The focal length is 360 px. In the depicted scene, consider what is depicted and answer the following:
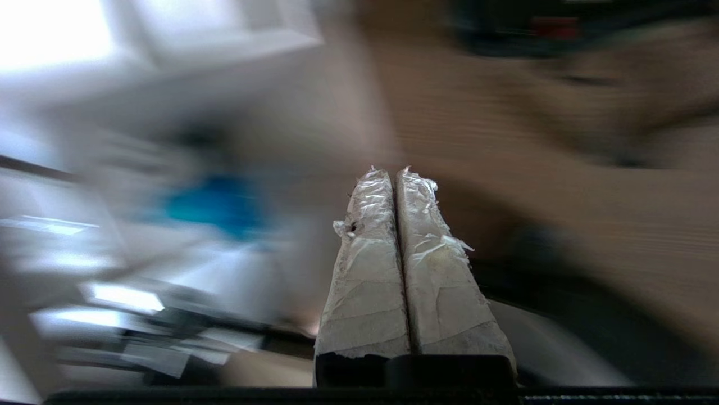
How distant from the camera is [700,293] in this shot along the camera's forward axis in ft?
1.536

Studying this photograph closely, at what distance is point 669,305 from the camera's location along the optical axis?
1.641ft
